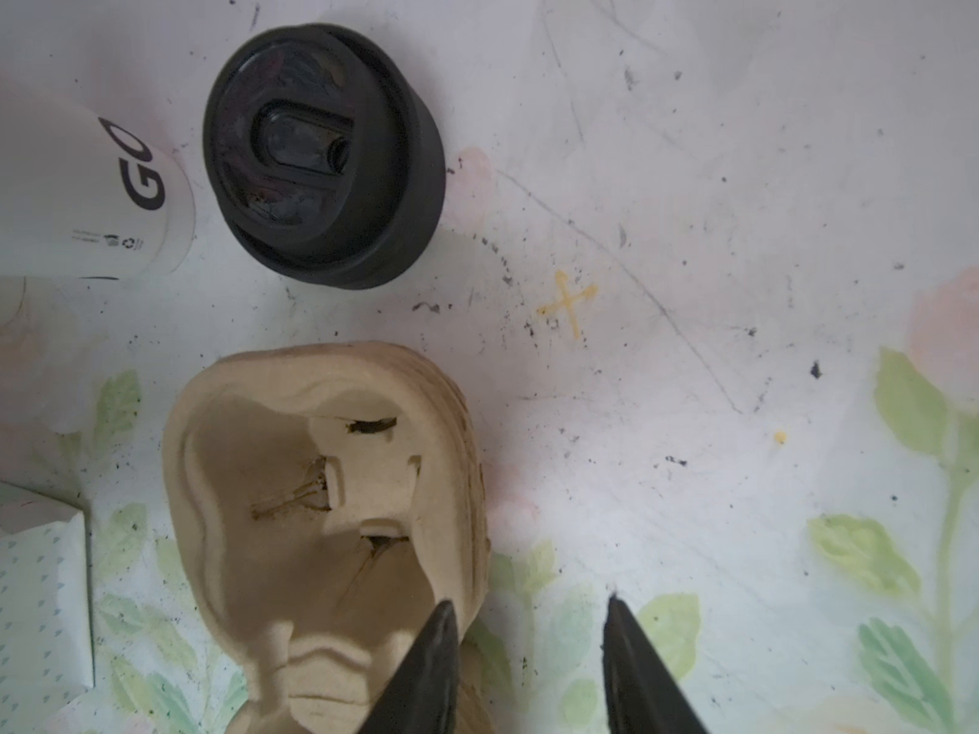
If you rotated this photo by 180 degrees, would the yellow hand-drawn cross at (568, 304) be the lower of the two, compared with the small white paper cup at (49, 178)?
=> no
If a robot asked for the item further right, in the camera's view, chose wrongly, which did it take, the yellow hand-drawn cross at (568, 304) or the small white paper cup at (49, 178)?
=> the small white paper cup
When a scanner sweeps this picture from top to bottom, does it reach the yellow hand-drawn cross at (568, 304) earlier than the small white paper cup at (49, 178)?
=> no
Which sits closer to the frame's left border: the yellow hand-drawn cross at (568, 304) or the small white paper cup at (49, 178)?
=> the small white paper cup
